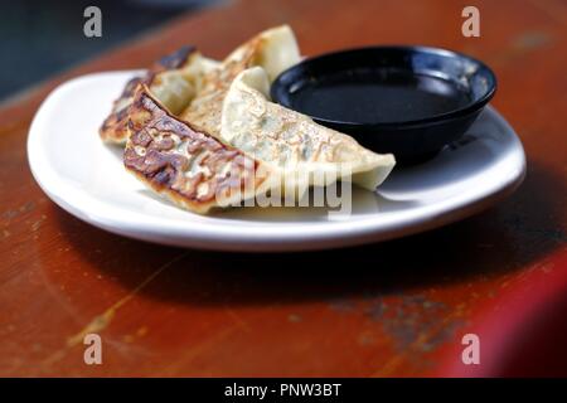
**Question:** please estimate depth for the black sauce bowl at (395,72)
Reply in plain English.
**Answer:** It's 55.5 cm away.

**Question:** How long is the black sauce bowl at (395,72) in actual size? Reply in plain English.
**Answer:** 9.3 cm, roughly.

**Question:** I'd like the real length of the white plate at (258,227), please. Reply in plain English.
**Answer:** 18.6 cm, roughly.

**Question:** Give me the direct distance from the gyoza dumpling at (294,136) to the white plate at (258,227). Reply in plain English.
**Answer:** They're about 5.1 cm apart.

